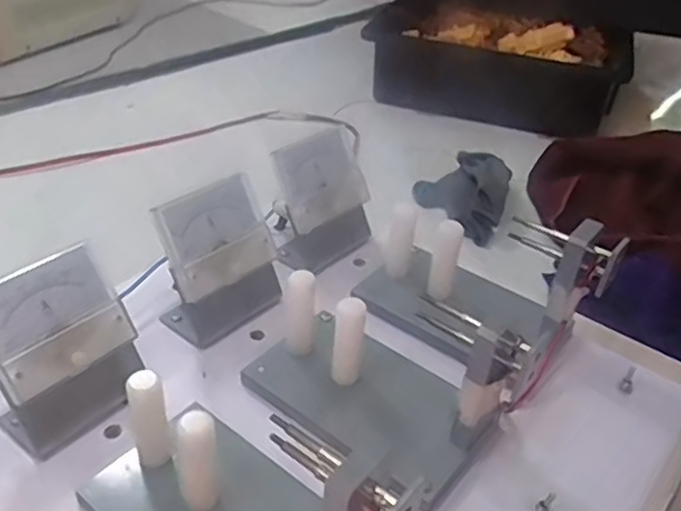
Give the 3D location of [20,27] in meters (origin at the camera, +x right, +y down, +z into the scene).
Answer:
(-0.433, -0.308, 0.893)

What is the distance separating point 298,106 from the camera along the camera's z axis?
3.475 feet

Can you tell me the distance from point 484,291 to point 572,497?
146 mm

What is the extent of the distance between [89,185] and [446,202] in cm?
34.3

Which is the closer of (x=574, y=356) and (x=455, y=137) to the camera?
(x=574, y=356)

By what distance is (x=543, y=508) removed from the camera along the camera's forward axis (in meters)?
0.305

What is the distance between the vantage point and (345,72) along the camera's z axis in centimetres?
101.5

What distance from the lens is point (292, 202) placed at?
42.4 centimetres

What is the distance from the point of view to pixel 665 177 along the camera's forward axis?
65.9 centimetres

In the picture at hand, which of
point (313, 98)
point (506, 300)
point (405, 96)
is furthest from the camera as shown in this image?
point (313, 98)

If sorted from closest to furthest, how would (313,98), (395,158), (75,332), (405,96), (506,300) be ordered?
(75,332)
(506,300)
(395,158)
(405,96)
(313,98)

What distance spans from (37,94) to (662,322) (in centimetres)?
73.0

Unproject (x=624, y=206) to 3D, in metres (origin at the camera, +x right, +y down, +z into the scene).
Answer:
(0.282, -0.049, 0.663)

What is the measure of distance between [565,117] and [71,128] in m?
0.591

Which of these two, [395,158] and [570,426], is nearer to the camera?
[570,426]

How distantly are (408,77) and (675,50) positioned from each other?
2.388 ft

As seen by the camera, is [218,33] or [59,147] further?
[218,33]

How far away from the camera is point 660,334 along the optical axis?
0.490m

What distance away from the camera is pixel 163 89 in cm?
83.0

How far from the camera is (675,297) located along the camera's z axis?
1.674 ft

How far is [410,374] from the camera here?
0.360 metres

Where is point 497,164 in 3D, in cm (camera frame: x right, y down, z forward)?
(15.7, -9.1, 66.5)

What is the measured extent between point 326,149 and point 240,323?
0.134 meters
